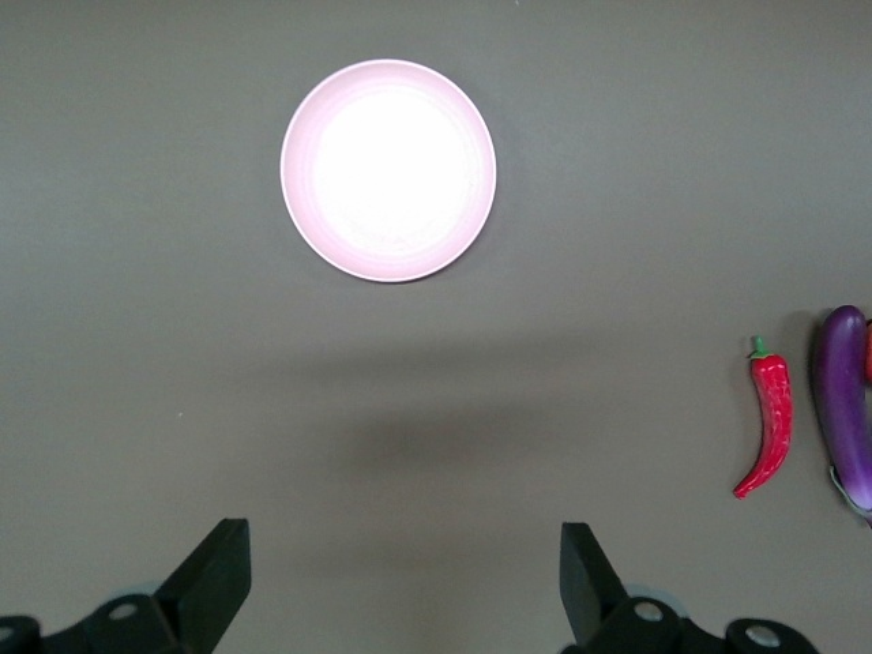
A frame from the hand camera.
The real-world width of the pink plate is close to 19.6 cm.
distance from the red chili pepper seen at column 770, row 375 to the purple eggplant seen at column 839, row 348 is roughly 6.7 cm
